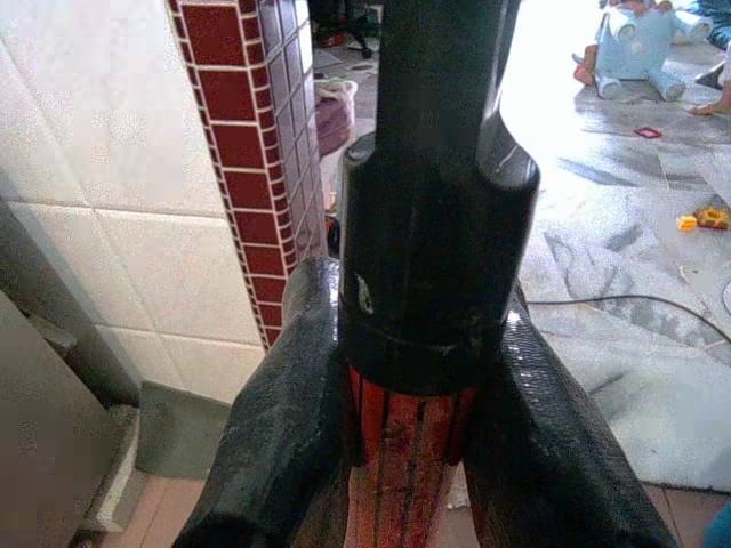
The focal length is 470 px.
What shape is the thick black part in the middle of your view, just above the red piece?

Cylindrical

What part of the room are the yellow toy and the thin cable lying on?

Floor

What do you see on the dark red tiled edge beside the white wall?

It has a grid of small tiles separated by pale grout lines.

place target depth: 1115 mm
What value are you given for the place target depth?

The place target depth is given as 1115 mm.

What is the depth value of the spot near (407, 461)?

7.2 cm

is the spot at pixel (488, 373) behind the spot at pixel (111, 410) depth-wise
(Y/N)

N

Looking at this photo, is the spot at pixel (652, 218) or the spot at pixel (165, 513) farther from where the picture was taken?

The spot at pixel (652, 218)

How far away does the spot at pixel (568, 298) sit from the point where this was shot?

108.2 cm

